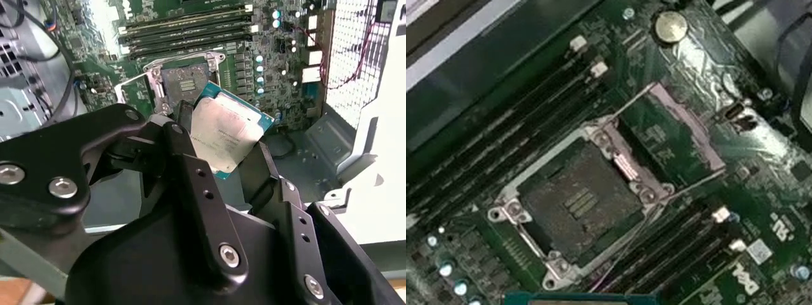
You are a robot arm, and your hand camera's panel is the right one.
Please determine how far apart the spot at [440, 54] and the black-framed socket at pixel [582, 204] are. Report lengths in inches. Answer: 6.8 in
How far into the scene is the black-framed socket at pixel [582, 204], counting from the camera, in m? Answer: 0.343 m
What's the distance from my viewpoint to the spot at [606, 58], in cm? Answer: 35.0 cm
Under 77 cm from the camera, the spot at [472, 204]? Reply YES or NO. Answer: YES
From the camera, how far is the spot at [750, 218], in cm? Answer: 35.5 cm
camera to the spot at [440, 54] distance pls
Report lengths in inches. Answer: 7.5 in
